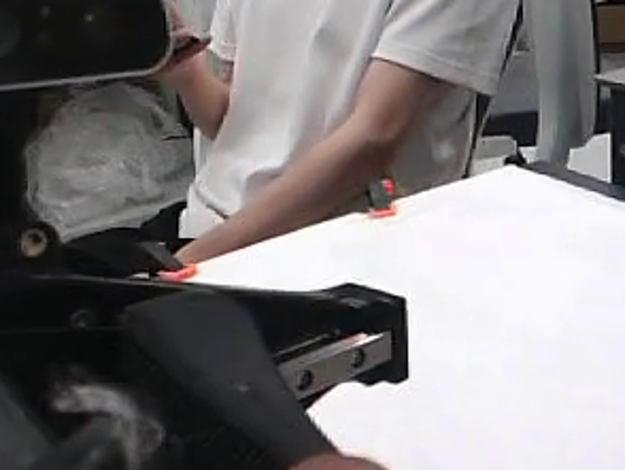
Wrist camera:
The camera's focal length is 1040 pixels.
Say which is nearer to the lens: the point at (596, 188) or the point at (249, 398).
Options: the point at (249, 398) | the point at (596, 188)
the point at (249, 398)
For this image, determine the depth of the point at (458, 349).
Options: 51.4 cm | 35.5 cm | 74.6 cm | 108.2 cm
51.4 cm
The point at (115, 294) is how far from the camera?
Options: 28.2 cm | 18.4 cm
18.4 cm
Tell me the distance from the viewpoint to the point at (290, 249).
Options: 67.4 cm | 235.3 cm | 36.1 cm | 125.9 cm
67.4 cm
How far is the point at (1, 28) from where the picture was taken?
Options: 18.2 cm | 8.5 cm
18.2 cm
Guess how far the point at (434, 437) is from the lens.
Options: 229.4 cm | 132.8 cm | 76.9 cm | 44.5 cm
44.5 cm
